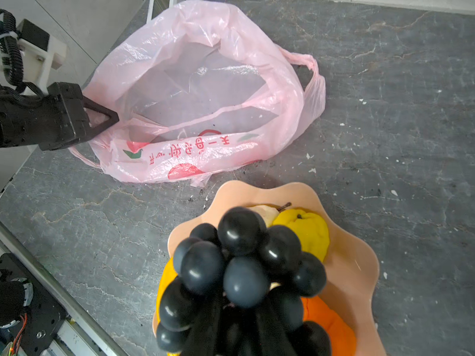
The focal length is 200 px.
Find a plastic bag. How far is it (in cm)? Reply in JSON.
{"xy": [198, 83], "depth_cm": 43.0}
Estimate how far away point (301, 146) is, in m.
0.334
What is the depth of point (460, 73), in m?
0.315
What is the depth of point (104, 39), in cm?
60.0
